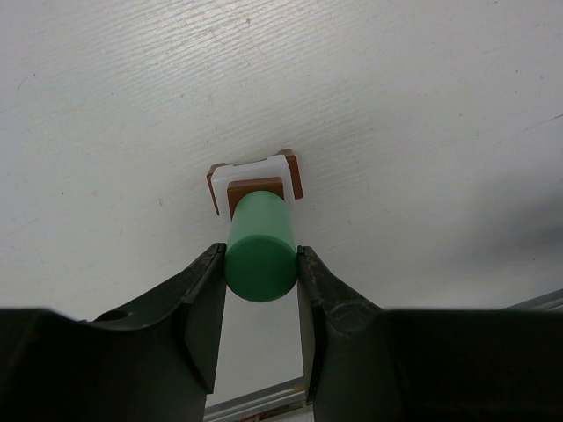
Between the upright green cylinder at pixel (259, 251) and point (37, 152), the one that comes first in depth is the upright green cylinder at pixel (259, 251).
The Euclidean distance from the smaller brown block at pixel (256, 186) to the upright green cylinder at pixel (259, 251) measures 6.2 cm.
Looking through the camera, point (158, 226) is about 26.5 cm away.
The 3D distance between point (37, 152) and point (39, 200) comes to 3.6 cm.
